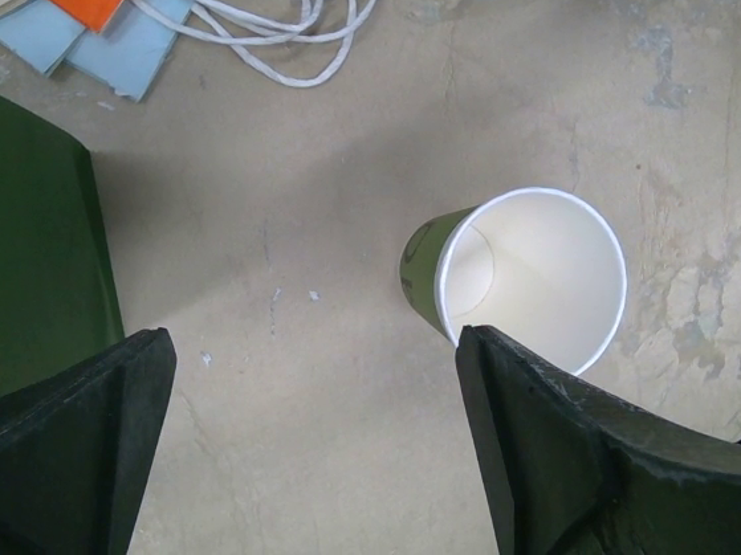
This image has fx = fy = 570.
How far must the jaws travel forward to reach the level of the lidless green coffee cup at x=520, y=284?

About 0.125 m, forward only.

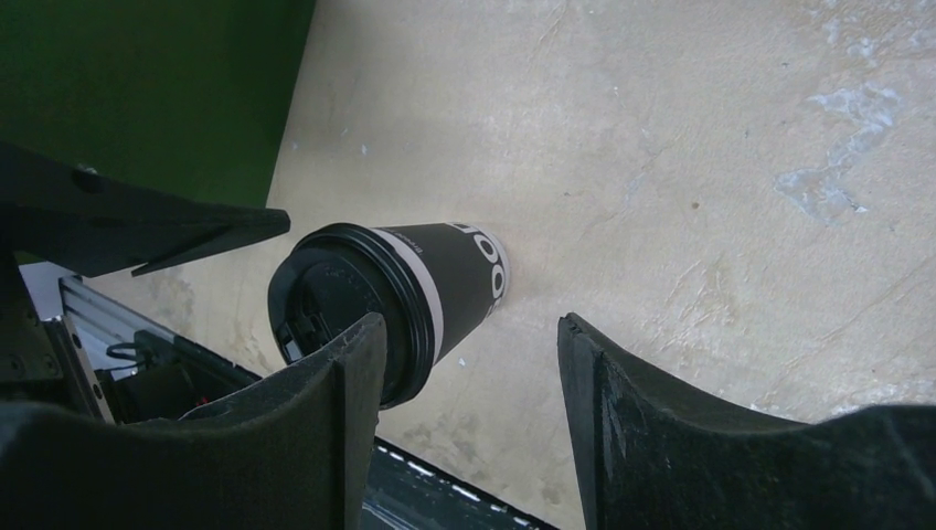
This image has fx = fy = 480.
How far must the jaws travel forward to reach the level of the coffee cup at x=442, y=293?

About 0.046 m, forward only.

